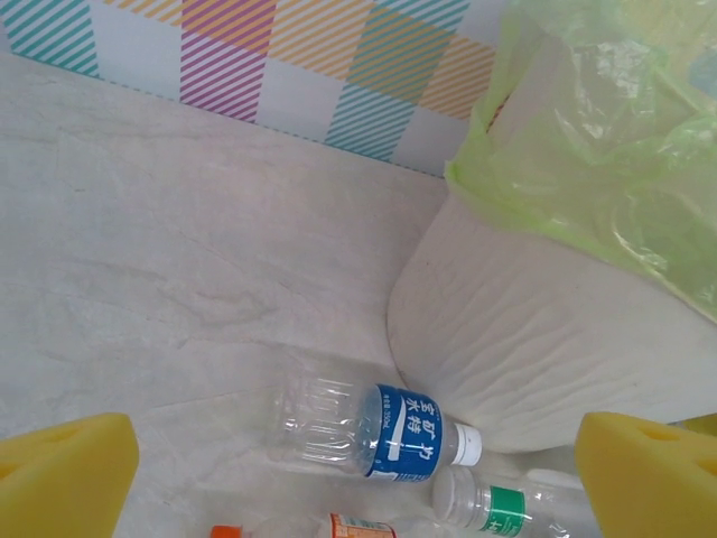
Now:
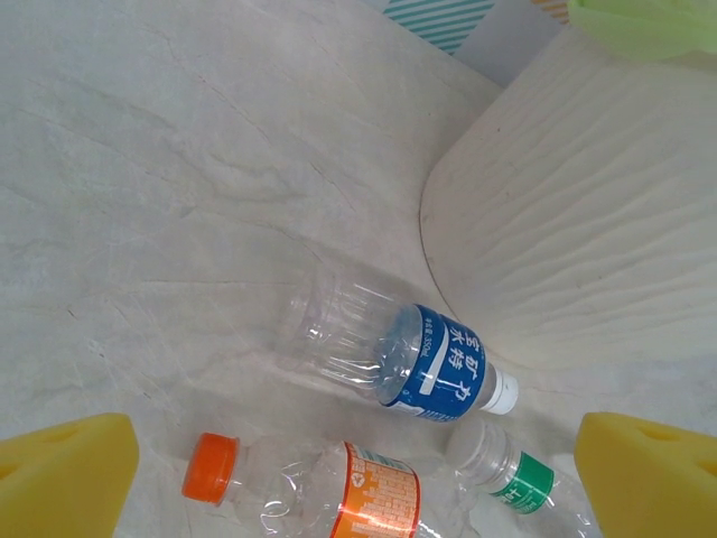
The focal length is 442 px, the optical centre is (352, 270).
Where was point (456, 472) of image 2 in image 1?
[435, 525]
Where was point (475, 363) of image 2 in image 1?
[432, 425]
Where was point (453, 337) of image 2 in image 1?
[409, 407]
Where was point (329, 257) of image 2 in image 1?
[305, 356]
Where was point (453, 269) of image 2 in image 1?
[409, 346]
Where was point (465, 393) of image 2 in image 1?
[428, 453]
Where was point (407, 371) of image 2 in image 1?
[374, 443]
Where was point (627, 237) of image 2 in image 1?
[508, 306]
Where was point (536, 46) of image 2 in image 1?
[454, 141]
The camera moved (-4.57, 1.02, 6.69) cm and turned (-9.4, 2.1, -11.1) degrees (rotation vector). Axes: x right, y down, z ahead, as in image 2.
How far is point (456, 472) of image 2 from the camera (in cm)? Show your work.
In image 1: (435, 525)
Lens distortion: small
Corrected for the turn = (435, 525) rotated by (9.4, -2.1, 11.1) degrees = (373, 444)
Shift in x = 373 − 456 = -83 px
Pixels from centre = 373 − 352 = 21 px
Depth = (focal length × move right − pixels from centre × move ahead) / shift = (442 × (-4.57) − 21 × 6.69) / (-83) = (-2019.94 − 140.49) / (-83) = -2160.43 / (-83) = 26.0 cm
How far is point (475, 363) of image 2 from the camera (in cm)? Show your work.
In image 1: (432, 425)
Lens distortion: small
Corrected for the turn = (432, 425) rotated by (9.4, -2.1, 11.1) degrees = (389, 357)
Shift in x = 389 − 475 = -86 px
Pixels from centre = 389 − 352 = 37 px
Depth = (focal length × move right − pixels from centre × move ahead) / shift = (442 × (-4.57) − 37 × 6.69) / (-86) = (-2019.94 − 247.53) / (-86) = -2267.47 / (-86) = 26.4 cm
